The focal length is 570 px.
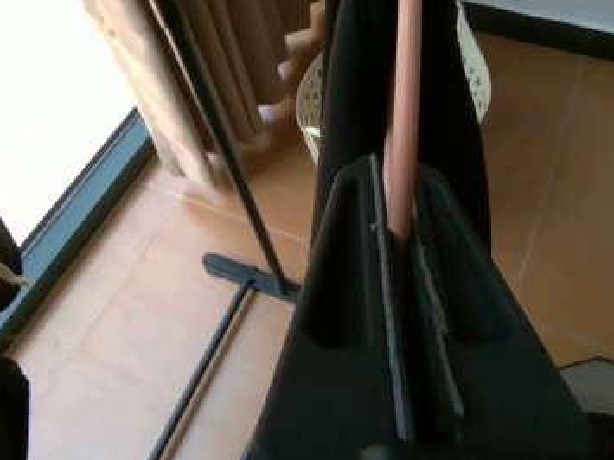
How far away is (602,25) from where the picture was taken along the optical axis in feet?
4.637

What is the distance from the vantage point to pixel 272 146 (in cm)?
153.7

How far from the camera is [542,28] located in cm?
150.5

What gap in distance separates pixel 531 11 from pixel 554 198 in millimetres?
585

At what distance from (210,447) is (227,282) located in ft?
1.197

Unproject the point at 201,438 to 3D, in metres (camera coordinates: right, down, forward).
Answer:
(-0.210, 0.417, 1.158)

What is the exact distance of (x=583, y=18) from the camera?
4.683 feet

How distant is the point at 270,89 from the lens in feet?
4.529

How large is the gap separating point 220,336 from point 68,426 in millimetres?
360

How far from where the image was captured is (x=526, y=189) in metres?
1.306

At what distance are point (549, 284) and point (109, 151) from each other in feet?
3.812

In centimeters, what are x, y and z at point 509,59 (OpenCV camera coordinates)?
(57.8, -48.9, 153.9)

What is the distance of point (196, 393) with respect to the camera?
1.207 m

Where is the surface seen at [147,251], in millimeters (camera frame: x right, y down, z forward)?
(-394, 52, 1428)

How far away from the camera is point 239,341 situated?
4.115 feet

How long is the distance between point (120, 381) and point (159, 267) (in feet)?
0.920

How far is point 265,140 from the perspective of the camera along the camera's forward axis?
1.544 meters

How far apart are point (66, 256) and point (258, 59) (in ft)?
2.199
